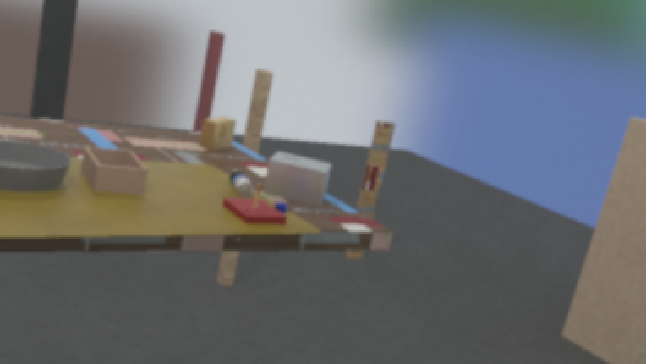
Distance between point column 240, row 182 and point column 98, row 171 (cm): 20.2
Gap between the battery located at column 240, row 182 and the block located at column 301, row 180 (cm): 2.5
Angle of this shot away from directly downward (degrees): 77
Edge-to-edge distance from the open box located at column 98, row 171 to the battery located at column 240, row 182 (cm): 13.5
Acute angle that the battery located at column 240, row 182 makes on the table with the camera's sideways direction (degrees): 72
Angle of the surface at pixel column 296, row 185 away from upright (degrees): 0
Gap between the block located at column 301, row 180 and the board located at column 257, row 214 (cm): 8.0
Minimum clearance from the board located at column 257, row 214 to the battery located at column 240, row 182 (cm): 4.1
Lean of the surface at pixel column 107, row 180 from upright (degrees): 0
